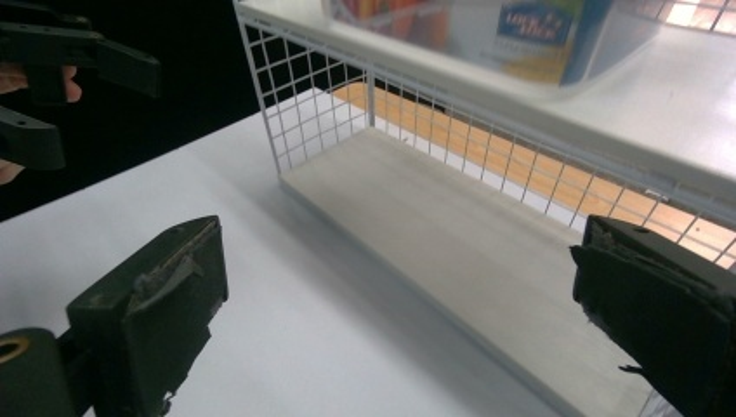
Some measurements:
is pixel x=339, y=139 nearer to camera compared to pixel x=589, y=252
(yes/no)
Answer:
no
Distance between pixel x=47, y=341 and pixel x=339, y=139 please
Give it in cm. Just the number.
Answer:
46.7
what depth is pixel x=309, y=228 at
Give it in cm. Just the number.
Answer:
40.1
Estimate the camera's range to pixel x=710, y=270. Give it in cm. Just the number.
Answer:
6.6
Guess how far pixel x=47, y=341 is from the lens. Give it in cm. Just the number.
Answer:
5.4
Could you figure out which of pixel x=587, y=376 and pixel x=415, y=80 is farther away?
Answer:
pixel x=587, y=376
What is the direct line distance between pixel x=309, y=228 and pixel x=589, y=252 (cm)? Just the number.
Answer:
33.6
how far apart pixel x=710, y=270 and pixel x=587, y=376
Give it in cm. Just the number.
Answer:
23.9
